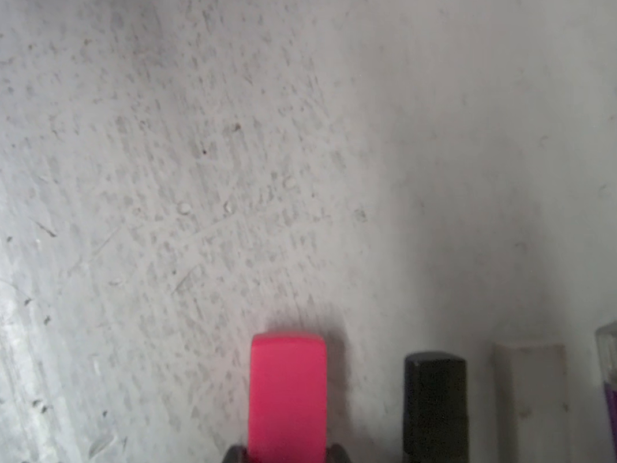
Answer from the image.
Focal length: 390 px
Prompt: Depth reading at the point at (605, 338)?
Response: about 12.2 centimeters

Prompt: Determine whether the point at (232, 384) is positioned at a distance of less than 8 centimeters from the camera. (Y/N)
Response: N

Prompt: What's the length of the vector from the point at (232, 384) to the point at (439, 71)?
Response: about 10.2 centimeters

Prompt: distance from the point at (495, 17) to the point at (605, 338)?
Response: about 9.7 centimeters

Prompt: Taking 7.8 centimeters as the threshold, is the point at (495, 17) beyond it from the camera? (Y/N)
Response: Y

